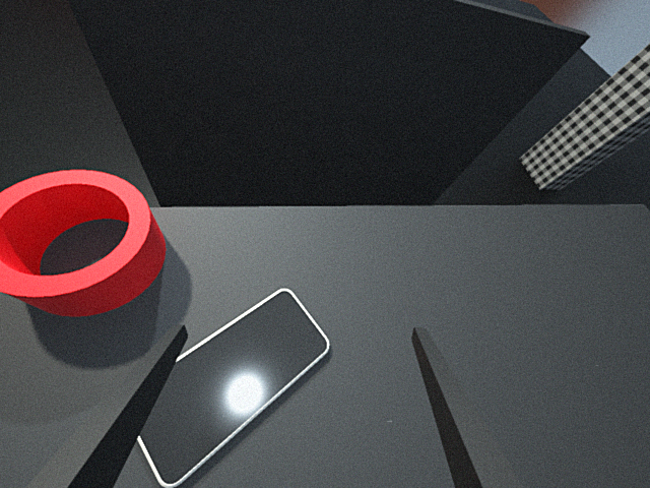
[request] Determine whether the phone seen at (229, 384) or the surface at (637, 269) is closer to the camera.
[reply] The phone seen at (229, 384).
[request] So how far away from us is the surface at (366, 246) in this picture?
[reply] 0.305 m.
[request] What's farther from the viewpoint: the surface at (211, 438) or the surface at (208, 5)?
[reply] The surface at (208, 5).
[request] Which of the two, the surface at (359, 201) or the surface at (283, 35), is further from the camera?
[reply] The surface at (359, 201).
